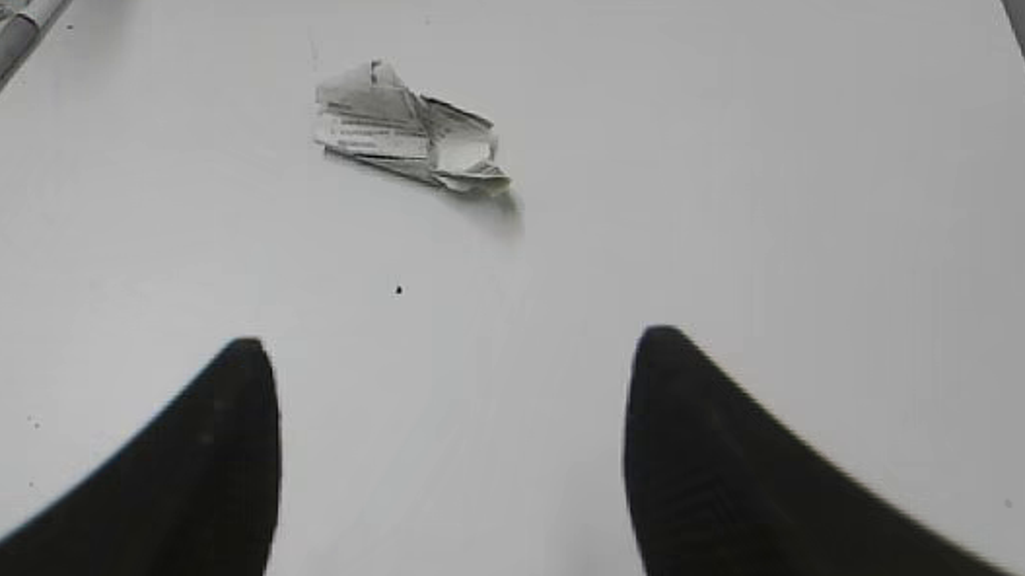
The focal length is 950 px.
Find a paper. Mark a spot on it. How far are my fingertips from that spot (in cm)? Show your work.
Where the fingertips would meet: at (457, 406), depth ≈ 12.1 cm
Paper: at (409, 135), depth ≈ 39.3 cm
Forward = object depth − fingertip depth = 39.3 − 12.1 = 27.2 cm
Right of the fingertips ≈ -2.2 cm
Down from the fingertips ≈ -5.5 cm
Total distance = √(forward² + right² + down²) = √(27.2² + (-2.2)² + (-5.5)²) = 27.8 cm
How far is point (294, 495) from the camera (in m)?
0.321
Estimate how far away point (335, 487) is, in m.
0.323
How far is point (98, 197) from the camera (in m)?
0.379
